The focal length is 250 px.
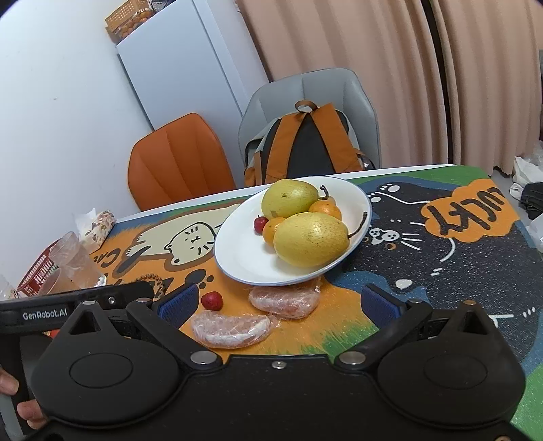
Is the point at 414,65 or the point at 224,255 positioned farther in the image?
the point at 414,65

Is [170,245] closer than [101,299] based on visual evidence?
No

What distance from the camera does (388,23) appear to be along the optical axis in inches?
36.57

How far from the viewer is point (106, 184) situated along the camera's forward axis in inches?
35.44

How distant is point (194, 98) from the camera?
999 mm

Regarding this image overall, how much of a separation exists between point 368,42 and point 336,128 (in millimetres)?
869

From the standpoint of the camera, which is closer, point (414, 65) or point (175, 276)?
point (175, 276)

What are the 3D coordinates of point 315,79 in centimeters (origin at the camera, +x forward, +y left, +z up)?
(72.8, -12.1, 47.1)

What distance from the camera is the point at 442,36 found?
33.22 inches

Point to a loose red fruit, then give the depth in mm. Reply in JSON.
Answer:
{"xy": [212, 301], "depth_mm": 279}

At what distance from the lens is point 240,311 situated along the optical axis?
11.02 inches

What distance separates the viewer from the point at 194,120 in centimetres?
100.6

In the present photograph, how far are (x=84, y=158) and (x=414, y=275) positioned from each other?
1.143m

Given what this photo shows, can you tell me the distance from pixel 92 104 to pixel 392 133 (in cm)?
160.1

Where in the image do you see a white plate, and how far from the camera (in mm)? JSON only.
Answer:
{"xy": [244, 257], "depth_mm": 328}

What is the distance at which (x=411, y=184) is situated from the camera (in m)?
0.356

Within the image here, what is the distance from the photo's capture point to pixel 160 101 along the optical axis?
102.6cm

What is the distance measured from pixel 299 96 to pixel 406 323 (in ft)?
2.758

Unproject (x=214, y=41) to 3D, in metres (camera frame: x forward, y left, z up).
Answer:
(0.823, 0.263, 0.752)

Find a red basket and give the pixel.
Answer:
(36, 271)
